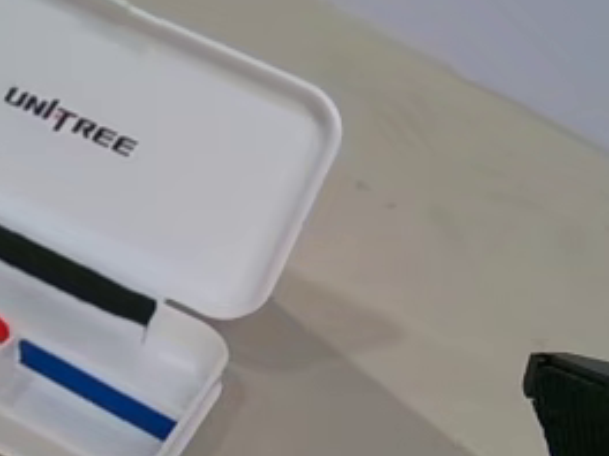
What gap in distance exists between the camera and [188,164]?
0.988 feet

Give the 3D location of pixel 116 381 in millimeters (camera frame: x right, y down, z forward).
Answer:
(-60, 49, 283)

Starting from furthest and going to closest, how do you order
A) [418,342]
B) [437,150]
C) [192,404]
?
[437,150], [418,342], [192,404]

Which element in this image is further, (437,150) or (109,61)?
(437,150)

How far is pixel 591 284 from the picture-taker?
19.56 inches

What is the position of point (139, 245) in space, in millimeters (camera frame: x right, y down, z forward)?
(-55, 6, 302)

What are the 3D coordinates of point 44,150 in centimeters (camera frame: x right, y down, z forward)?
(-8.8, -2.7, 30.5)

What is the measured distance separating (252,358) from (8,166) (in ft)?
0.36

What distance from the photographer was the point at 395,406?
339mm

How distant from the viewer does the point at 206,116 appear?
0.30 m

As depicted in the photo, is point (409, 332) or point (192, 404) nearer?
point (192, 404)

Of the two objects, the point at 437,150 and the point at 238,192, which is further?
the point at 437,150

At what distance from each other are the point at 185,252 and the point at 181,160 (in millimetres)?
30

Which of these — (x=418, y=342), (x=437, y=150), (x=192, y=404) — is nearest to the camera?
(x=192, y=404)

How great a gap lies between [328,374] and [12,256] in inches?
4.86

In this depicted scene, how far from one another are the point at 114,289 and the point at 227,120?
0.07 meters

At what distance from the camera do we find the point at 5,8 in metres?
0.30

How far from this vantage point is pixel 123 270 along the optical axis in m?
0.30

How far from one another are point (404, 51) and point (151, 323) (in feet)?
1.64

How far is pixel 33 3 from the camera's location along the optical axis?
0.30 m

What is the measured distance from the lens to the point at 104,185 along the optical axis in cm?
30.3

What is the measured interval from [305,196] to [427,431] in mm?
101

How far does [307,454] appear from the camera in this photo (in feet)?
0.97
